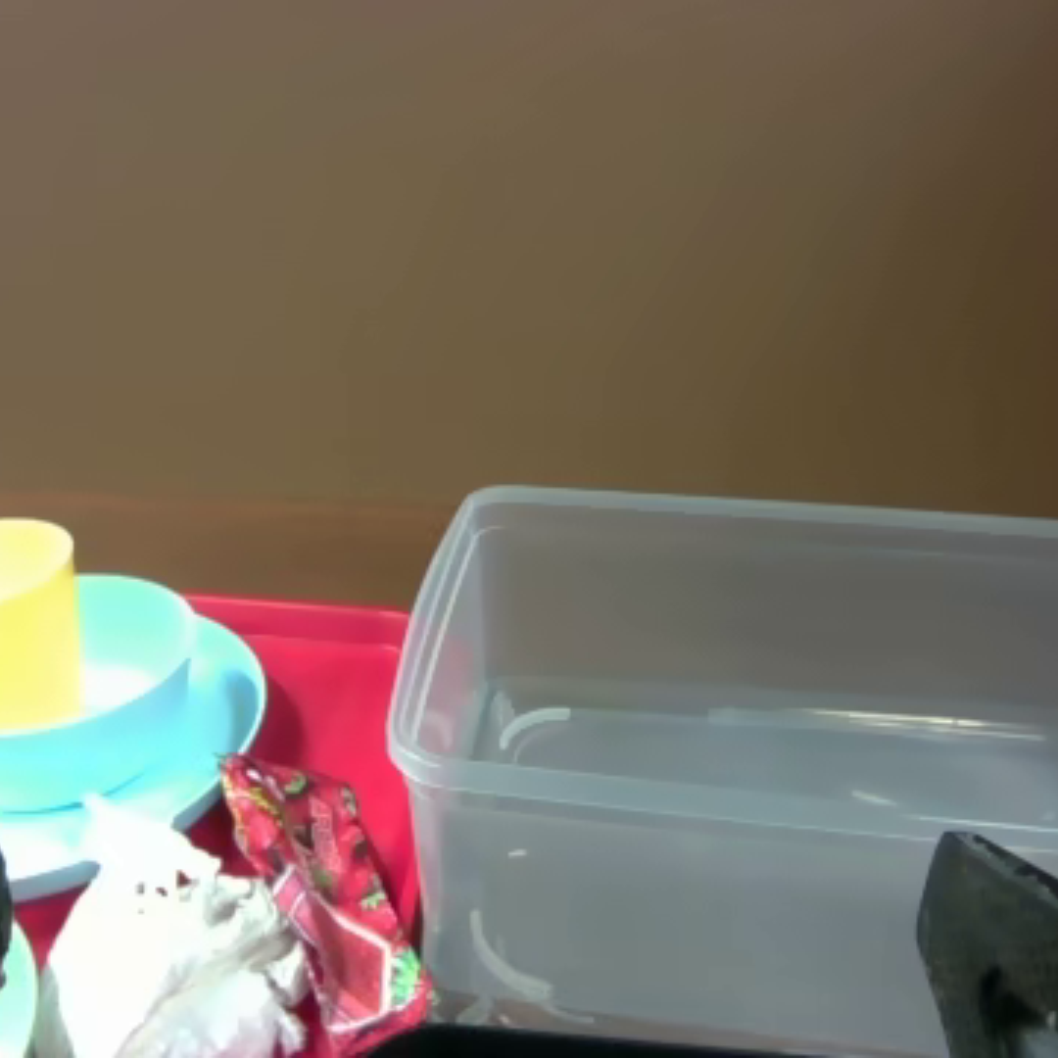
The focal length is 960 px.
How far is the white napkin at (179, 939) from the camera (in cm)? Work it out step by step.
True span: about 7.1 cm
Opposite edges: (66, 928), (300, 951)
Apparent span = sqrt((300 - 66)^2 + (951 - 928)^2) = 235 px
Depth = focal length * true span / apparent span = 960 * 7.1 / 235 = 29.0 cm
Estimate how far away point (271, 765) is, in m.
0.36
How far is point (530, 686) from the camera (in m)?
0.41
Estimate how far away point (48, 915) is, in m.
0.31
